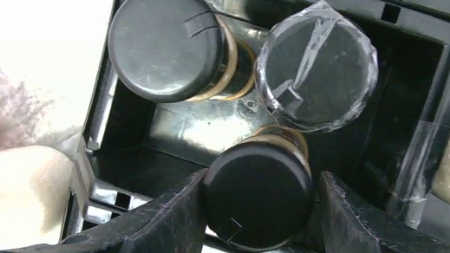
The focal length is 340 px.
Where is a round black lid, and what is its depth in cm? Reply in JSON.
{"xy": [166, 42], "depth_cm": 11.7}
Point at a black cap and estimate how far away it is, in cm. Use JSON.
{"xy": [317, 68], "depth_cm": 11.2}
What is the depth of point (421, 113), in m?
0.14
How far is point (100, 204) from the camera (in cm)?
15.7
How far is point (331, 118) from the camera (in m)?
0.12
